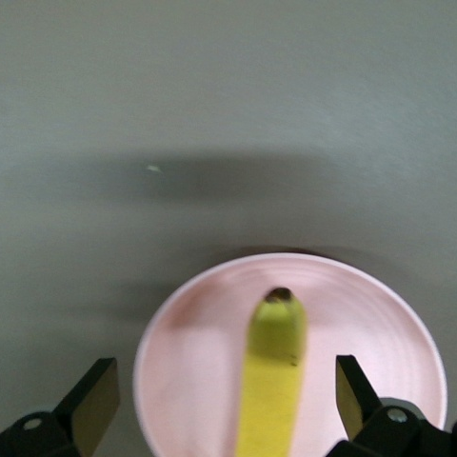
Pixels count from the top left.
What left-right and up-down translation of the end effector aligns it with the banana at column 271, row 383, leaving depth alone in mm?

right by 25, down by 52

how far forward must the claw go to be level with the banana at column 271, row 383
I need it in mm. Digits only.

76

